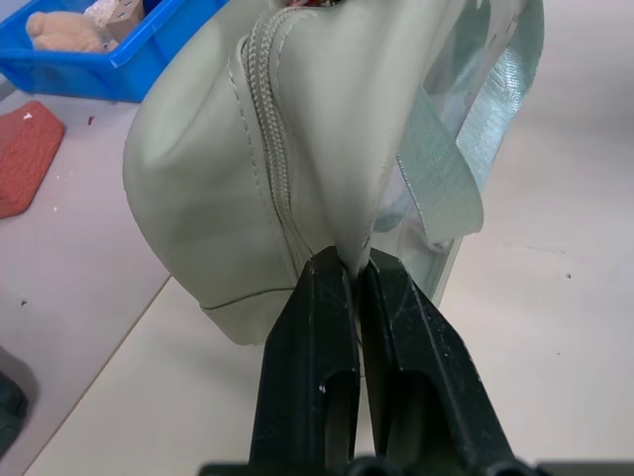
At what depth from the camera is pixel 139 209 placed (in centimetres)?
10.9

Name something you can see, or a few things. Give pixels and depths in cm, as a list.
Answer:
- zipper [271,150]: 9.8 cm

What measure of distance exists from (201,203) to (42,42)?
1.419 ft

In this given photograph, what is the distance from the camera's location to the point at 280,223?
0.365 ft

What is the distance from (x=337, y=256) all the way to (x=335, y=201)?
1.2 cm

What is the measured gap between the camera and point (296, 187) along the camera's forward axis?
0.101 metres

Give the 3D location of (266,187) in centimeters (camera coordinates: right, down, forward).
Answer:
(-1.3, -1.4, 10.5)

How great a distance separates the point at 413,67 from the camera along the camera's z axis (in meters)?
0.085

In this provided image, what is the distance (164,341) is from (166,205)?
15.8cm

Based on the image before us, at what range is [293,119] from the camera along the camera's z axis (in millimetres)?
90

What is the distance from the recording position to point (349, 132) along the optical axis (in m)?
0.082

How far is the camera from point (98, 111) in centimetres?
41.6

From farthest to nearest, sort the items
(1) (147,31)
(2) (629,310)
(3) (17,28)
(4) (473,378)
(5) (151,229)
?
(3) (17,28), (1) (147,31), (2) (629,310), (5) (151,229), (4) (473,378)

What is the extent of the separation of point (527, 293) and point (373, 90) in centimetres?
16.7

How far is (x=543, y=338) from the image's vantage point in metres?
0.188

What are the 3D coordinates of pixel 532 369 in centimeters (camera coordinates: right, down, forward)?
(10.2, 6.0, 18.1)

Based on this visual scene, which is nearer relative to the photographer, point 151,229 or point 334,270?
point 334,270

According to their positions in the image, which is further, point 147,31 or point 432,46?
point 147,31
